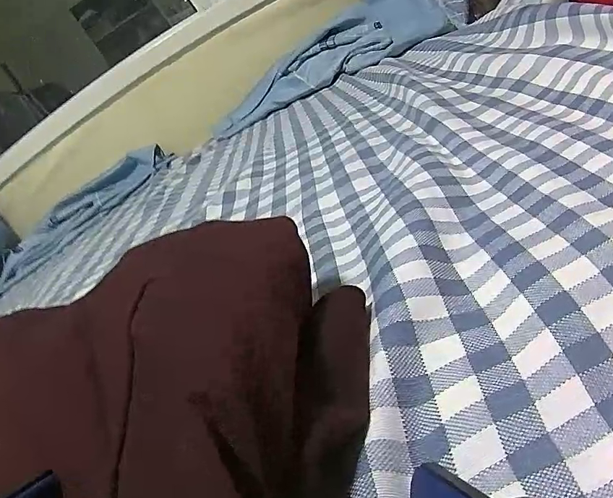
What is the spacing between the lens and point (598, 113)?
0.310m

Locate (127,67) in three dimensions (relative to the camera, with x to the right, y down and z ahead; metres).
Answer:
(-0.450, -0.493, 1.318)

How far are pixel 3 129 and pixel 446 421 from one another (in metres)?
1.645

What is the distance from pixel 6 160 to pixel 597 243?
1.516 metres

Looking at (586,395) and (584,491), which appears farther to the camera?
(586,395)

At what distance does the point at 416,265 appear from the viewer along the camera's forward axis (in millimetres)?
250

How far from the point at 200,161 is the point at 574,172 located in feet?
2.898

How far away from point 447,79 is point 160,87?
942mm

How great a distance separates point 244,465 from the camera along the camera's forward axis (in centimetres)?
13.4

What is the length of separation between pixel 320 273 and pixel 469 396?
0.514 ft

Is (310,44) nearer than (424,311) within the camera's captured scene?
No

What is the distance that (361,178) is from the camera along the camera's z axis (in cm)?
43.1

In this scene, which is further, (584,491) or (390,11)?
(390,11)

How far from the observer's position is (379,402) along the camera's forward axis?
0.184 meters

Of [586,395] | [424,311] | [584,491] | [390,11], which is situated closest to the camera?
[584,491]

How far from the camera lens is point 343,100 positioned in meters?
0.794

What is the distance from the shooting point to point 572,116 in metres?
0.330

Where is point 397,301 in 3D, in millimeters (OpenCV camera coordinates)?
(40, 22, 232)

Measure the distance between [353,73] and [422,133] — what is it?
24.08 inches

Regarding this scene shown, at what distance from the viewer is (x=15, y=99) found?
1416mm

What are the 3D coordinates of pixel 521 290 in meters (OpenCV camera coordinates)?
(0.086, 0.014, 0.203)

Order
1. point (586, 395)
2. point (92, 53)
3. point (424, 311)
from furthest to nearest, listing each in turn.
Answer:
1. point (92, 53)
2. point (424, 311)
3. point (586, 395)

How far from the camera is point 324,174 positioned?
1.652ft
